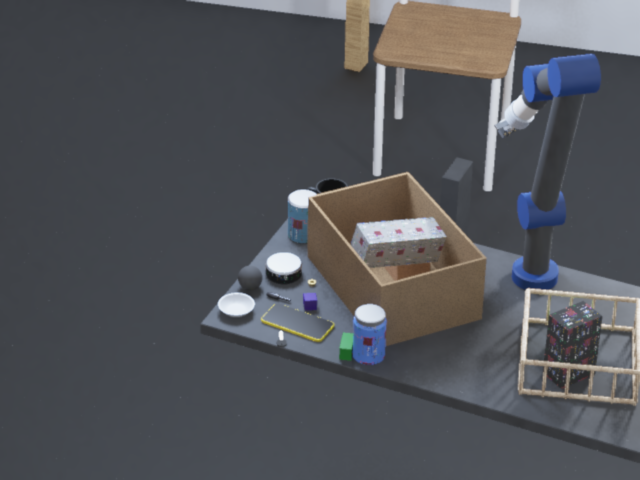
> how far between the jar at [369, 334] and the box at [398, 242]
27 centimetres.
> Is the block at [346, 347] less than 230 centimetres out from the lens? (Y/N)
N.
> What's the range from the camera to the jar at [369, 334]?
400 centimetres.
